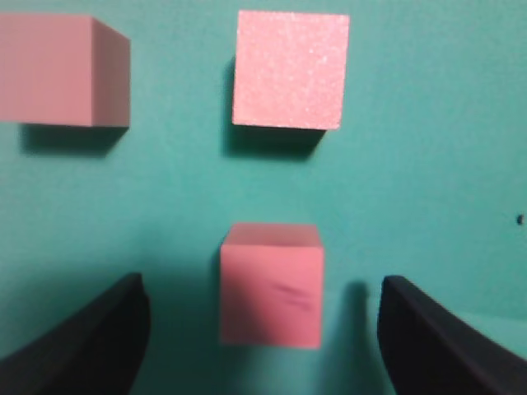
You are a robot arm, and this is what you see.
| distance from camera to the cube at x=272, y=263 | 4.5 inches |
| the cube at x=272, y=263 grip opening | 1.1 inches |
